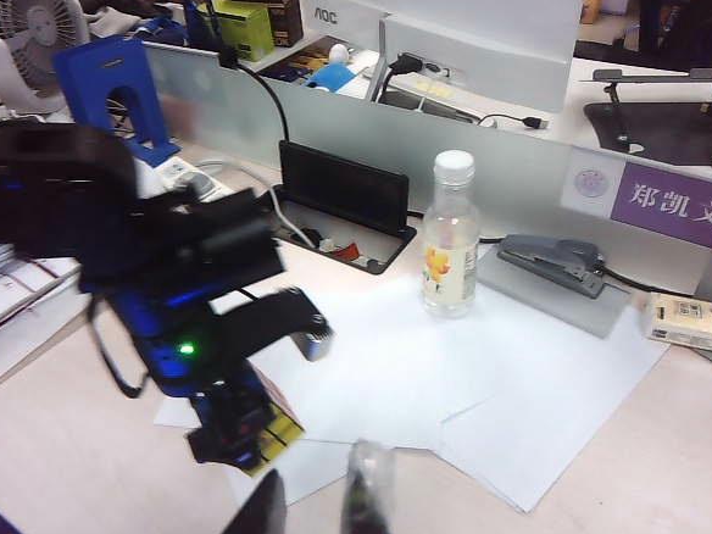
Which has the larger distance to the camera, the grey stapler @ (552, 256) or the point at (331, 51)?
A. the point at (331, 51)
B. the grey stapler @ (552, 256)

A

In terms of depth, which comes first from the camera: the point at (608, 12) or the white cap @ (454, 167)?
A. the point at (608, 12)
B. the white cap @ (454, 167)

B

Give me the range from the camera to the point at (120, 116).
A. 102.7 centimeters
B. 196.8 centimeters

A

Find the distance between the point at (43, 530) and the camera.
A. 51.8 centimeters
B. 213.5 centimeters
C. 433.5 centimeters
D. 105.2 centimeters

A

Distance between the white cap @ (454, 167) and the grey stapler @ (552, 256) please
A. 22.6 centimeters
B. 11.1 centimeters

A

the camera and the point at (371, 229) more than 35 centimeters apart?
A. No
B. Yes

B

